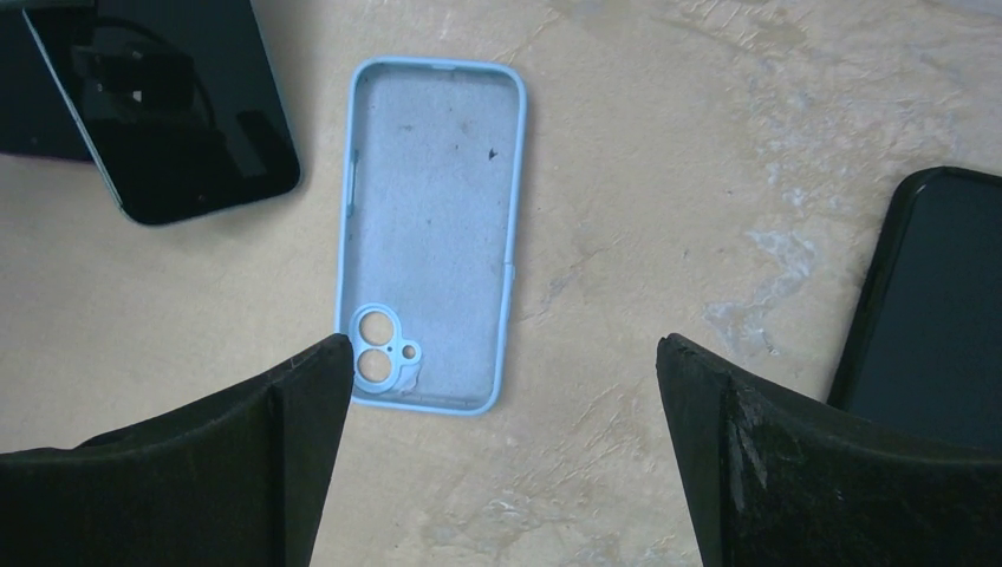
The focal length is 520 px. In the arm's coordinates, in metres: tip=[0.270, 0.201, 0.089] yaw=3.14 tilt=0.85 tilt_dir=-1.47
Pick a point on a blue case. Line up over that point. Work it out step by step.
Blue case: at (436, 109)
Spot straight below the gripper: (527, 316)
Gap right in the picture: about -0.039 m
Gap up in the picture: about 0.091 m
Picture right, in the arm's axes = (cos(yaw), sin(yaw)) = (cos(3.14), sin(3.14)) = (-1.000, 0.002)
Picture up, in the arm's axes = (-sin(yaw), cos(yaw)) = (-0.002, -1.000)
Move = gap right * picture right + gap up * picture up = -0.039 * (-1.000, 0.002) + 0.091 * (-0.002, -1.000) = (0.039, -0.091) m
Goal = tip + move = (0.270, 0.201) + (0.039, -0.091) = (0.309, 0.110) m
Distance to move = sqrt(0.039^2 + (-0.091)^2) = 0.099 m
Lined up before the move (within 0.02 m)? 0.099 >= 0.02, so no
